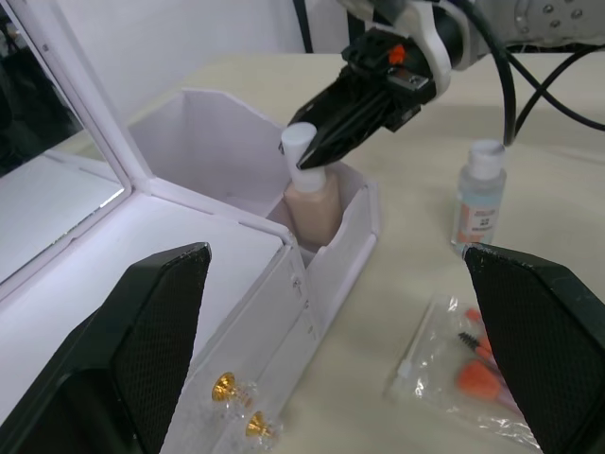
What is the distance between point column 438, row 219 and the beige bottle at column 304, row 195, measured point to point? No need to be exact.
About 15 centimeters, straight-line.

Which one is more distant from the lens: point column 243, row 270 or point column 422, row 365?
The more distant is point column 422, row 365.

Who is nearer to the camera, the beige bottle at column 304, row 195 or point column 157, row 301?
That's point column 157, row 301.

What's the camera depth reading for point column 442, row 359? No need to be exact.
Approximately 26 centimeters.

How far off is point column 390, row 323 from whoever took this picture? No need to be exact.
I'd estimate 29 centimeters.

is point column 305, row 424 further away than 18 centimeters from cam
yes

